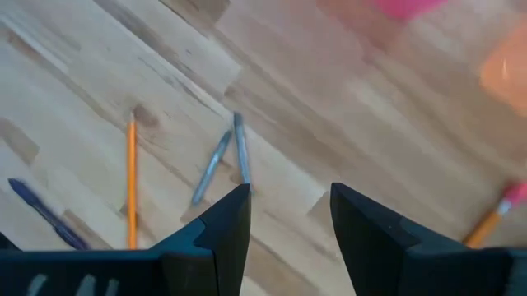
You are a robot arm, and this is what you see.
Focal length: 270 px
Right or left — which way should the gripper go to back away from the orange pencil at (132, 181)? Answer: right
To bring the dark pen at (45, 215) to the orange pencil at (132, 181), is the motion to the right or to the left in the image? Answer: right
